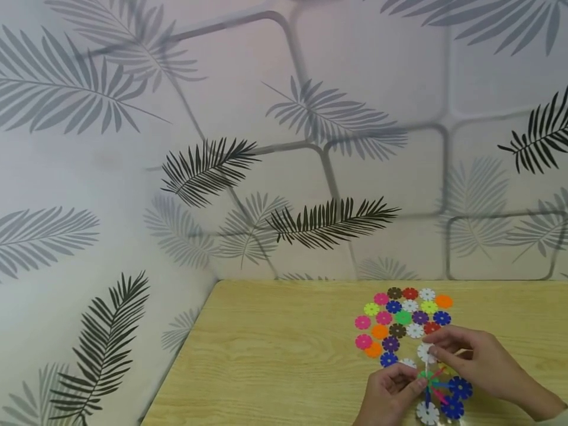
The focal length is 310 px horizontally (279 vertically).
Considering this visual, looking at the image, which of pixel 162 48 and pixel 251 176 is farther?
pixel 251 176

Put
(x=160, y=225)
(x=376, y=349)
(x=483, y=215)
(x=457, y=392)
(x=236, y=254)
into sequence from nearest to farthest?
(x=457, y=392), (x=483, y=215), (x=376, y=349), (x=160, y=225), (x=236, y=254)

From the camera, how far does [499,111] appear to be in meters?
0.391

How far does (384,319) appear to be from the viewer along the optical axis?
603mm

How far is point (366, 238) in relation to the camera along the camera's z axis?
2.029ft

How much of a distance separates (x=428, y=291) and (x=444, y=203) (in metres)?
0.229

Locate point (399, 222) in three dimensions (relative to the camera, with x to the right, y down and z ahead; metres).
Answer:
(0.223, 0.021, 0.569)

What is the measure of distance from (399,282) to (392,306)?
69 mm

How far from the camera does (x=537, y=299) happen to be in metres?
0.531

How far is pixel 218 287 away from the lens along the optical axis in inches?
32.31

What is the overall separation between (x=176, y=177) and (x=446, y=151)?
1.592 ft

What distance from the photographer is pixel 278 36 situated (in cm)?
40.1

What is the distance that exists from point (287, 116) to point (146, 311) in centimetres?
51.3

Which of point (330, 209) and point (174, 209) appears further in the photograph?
point (174, 209)

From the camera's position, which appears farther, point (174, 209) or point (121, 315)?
point (174, 209)

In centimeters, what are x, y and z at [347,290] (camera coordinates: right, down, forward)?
(14.5, 19.6, 68.7)

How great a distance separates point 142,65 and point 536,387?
27.87 inches

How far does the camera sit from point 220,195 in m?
0.621

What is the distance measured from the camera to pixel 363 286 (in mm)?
681

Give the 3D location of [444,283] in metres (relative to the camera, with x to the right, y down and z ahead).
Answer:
(0.348, 0.169, 0.626)

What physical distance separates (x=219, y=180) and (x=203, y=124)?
123 mm

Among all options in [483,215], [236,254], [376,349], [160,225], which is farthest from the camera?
[236,254]

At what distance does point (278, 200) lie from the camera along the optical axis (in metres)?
0.599
